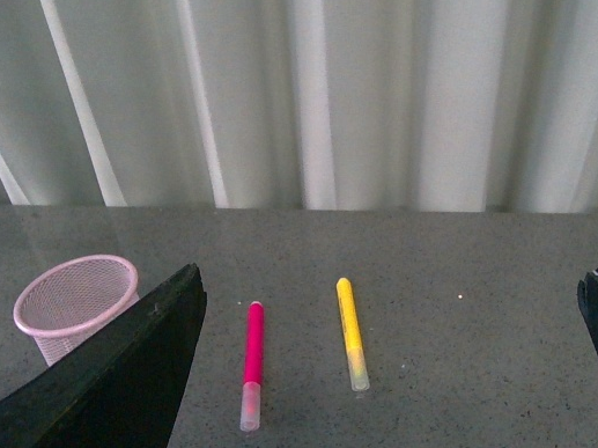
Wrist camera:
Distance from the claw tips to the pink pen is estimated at 15.4 inches.
